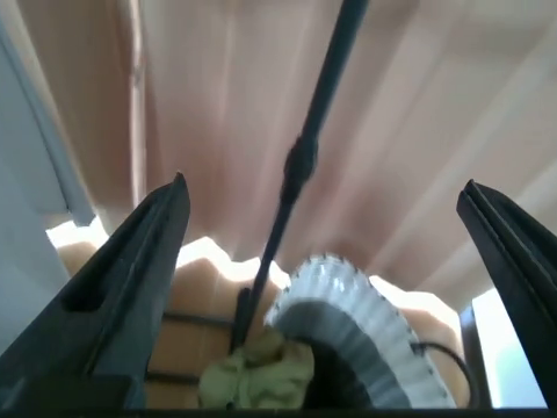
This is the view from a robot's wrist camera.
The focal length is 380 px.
The distance from the camera to the spot at pixel (388, 396) minus the distance to the spot at pixel (521, 116) comes out to 18.9 cm.
The estimated depth of the spot at pixel (240, 159) from the camera is 73.4 cm.
From the camera's viewpoint, the farther of the spot at pixel (215, 310) and the spot at pixel (435, 36) is the spot at pixel (215, 310).
Measured from the camera, the spot at pixel (503, 156) is 69.3 cm away.
Along the camera's viewing axis, the spot at pixel (388, 358) is 77.9 cm out.
The spot at pixel (503, 156) and the spot at pixel (215, 310) sit about 77.0 cm from each other.
